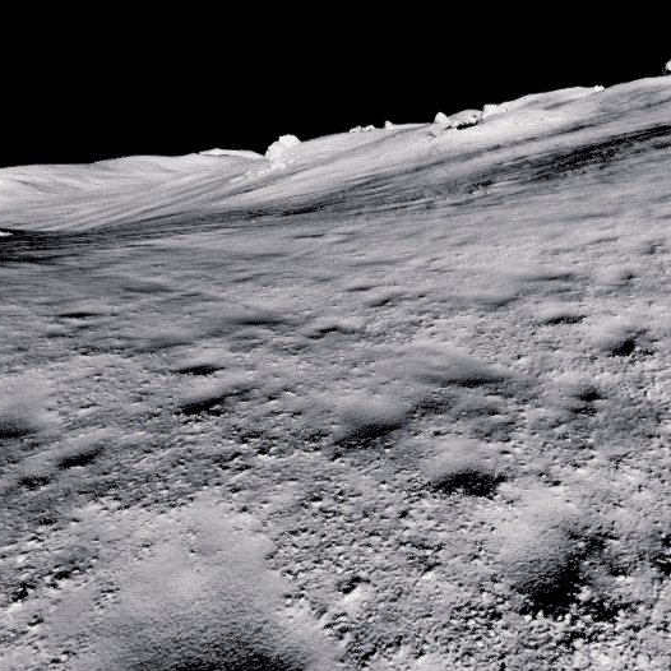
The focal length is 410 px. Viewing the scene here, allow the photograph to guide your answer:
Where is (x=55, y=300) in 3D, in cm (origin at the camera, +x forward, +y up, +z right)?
(937, 78, -619)

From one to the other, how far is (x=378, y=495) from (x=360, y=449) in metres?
0.65

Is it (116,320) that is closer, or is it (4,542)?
(4,542)

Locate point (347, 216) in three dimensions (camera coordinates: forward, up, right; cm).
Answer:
(1839, 537, 58)

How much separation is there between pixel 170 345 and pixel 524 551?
590cm

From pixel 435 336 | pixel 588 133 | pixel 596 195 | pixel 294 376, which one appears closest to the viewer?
pixel 294 376

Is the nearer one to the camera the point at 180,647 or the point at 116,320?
the point at 180,647

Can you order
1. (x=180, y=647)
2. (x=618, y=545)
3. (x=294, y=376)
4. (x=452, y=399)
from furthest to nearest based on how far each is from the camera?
(x=294, y=376)
(x=452, y=399)
(x=618, y=545)
(x=180, y=647)

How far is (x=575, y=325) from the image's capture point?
6321 millimetres

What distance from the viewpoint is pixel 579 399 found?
4.83 m

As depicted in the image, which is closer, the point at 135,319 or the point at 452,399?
the point at 452,399

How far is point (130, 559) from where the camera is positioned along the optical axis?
3264mm

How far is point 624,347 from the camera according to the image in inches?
223

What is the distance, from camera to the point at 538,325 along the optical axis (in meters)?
6.48

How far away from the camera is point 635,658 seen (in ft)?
7.95

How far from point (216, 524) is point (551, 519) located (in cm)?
282

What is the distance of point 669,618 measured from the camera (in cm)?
261

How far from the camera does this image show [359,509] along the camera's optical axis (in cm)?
354

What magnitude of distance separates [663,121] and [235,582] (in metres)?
36.6

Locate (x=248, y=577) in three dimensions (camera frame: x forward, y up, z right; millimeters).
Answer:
(3067, -1799, -643)

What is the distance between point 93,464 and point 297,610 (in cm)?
272

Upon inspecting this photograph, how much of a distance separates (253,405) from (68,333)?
15.1 ft

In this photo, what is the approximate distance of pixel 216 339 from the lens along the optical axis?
23.3 feet
